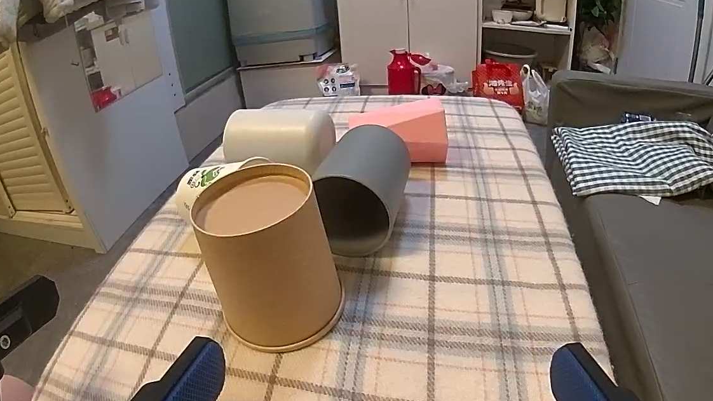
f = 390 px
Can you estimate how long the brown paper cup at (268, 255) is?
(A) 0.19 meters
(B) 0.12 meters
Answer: (B)
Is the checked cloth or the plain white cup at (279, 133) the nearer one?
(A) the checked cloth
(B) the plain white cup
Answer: (B)
